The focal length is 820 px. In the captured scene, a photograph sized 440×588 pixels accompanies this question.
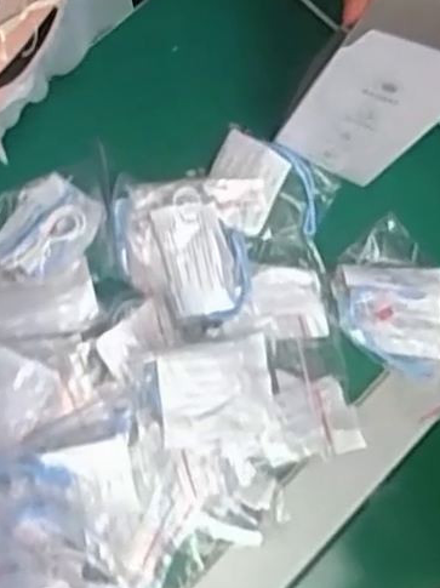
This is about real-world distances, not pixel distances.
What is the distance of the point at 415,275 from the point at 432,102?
0.486 feet

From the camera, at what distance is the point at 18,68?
404mm

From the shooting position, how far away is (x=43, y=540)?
0.470 meters

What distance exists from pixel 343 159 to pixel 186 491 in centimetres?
23.0

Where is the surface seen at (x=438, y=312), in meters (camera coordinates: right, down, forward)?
(0.141, 0.009, 0.577)

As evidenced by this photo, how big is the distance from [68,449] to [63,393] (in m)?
0.031

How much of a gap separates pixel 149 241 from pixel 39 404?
0.403 feet

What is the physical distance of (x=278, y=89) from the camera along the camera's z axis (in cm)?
58.5

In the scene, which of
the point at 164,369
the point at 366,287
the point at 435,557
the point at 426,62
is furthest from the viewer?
the point at 435,557

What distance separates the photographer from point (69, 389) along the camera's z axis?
0.495 meters

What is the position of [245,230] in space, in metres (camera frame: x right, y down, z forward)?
(0.016, -0.042, 0.552)

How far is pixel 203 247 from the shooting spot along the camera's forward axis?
52.2cm

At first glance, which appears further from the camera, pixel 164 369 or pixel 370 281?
pixel 370 281

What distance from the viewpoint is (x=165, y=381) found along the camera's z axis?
490mm

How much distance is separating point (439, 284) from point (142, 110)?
23.2 cm

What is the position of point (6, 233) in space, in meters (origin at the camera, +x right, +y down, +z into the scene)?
(-0.142, -0.039, 0.534)

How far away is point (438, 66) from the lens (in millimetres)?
424

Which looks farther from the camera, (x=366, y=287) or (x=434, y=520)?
(x=434, y=520)

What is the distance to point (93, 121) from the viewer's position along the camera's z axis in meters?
0.576

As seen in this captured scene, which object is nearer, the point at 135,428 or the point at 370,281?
the point at 135,428

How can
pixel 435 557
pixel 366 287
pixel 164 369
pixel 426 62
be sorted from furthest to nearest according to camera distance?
pixel 435 557, pixel 366 287, pixel 164 369, pixel 426 62

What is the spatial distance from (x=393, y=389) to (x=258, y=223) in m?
0.136

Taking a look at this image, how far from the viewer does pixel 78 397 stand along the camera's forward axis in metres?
0.496
